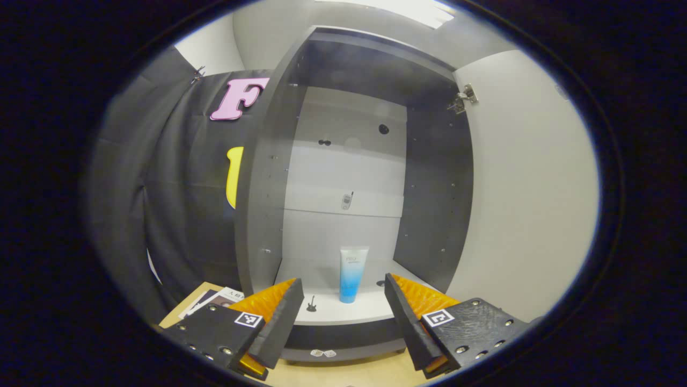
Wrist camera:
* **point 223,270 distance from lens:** 56 centimetres.
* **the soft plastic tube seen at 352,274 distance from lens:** 27 centimetres.
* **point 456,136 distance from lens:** 31 centimetres.
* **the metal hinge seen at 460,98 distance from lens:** 26 centimetres.
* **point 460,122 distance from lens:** 29 centimetres.
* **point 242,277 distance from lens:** 15 centimetres.
